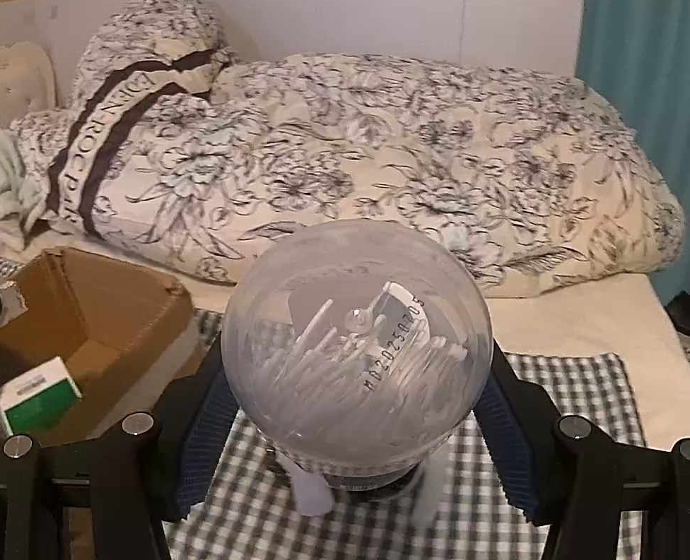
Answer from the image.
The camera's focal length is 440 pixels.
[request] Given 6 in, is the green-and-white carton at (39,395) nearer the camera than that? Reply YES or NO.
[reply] NO
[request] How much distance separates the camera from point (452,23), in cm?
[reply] around 102.2 cm
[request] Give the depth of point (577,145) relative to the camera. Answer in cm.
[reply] around 63.0 cm
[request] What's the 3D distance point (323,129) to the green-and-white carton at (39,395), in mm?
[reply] around 572 mm
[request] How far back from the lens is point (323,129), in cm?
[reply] around 69.1 cm
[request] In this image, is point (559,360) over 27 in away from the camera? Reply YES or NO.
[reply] NO
